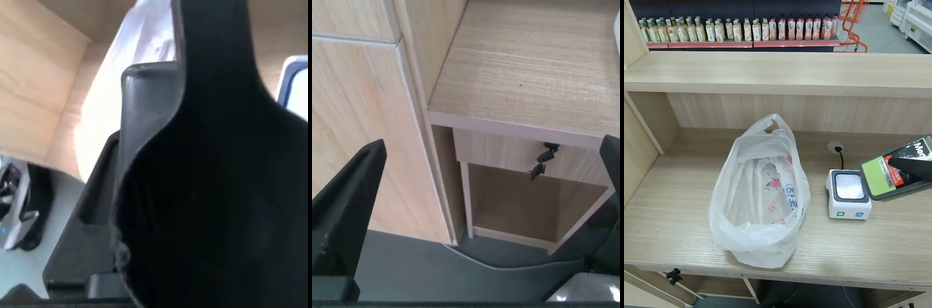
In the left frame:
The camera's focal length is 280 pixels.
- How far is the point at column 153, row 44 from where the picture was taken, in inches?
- 19.0 inches.
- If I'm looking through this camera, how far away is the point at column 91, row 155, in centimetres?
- 44.9 centimetres.
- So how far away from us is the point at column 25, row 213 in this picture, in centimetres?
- 168.3 centimetres.
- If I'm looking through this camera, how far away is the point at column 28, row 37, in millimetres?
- 600 millimetres.
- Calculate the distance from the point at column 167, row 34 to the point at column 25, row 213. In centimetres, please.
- 155.5 centimetres.
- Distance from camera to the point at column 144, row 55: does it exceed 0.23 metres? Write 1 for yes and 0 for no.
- 1
